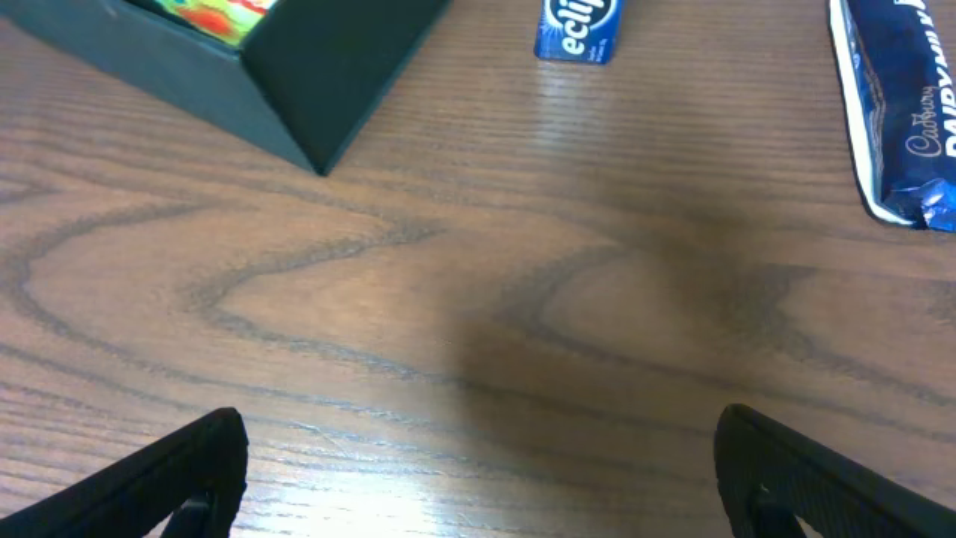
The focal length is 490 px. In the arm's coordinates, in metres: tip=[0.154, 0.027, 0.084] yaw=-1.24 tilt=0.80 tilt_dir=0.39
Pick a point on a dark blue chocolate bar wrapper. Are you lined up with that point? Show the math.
Dark blue chocolate bar wrapper: pixel (891, 59)
Spot straight below the gripper: (488, 449)
Error right in the image ≈ 0.179 m
Error up in the image ≈ 0.162 m
Image right, in the arm's axes = (cos(yaw), sin(yaw)) = (cos(-1.24), sin(-1.24)) = (0.325, -0.946)
Image up, in the arm's axes = (-sin(yaw), cos(yaw)) = (0.946, 0.325)
Move = error right × image right + error up × image up = 0.179 × (0.325, -0.946) + 0.162 × (0.946, 0.325) = (0.211, -0.117) m
Target = tip + move = (0.154, 0.027) + (0.211, -0.117) = (0.365, -0.090) m
Distance to move = √(0.211² + (-0.117)²) = 0.241 m
Lined up (within 0.02 m)? 0.241 ≥ 0.02, so no
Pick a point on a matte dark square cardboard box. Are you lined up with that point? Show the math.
Matte dark square cardboard box: pixel (290, 90)
Spot straight below the gripper: (488, 449)
Error right in the image ≈ -0.073 m
Error up in the image ≈ 0.126 m
Image right, in the arm's axes = (cos(yaw), sin(yaw)) = (cos(-1.24), sin(-1.24)) = (0.325, -0.946)
Image up, in the arm's axes = (-sin(yaw), cos(yaw)) = (0.946, 0.325)
Move = error right × image right + error up × image up = -0.073 × (0.325, -0.946) + 0.126 × (0.946, 0.325) = (0.095, 0.110) m
Target = tip + move = (0.154, 0.027) + (0.095, 0.110) = (0.249, 0.137) m
Distance to move = √(0.095² + 0.110²) = 0.145 m
Lined up (within 0.02 m)? 0.145 ≥ 0.02, so no
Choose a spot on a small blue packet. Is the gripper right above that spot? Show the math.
Small blue packet: pixel (578, 24)
Spot straight below the gripper: (488, 449)
Error right in the image ≈ 0.043 m
Error up in the image ≈ 0.184 m
Image right, in the arm's axes = (cos(yaw), sin(yaw)) = (cos(-1.24), sin(-1.24)) = (0.325, -0.946)
Image up, in the arm's axes = (-sin(yaw), cos(yaw)) = (0.946, 0.325)
Move = error right × image right + error up × image up = 0.043 × (0.325, -0.946) + 0.184 × (0.946, 0.325) = (0.188, 0.019) m
Target = tip + move = (0.154, 0.027) + (0.188, 0.019) = (0.342, 0.046) m
Distance to move = √(0.188² + 0.019²) = 0.189 m
Lined up (within 0.02 m)? 0.189 ≥ 0.02, so no
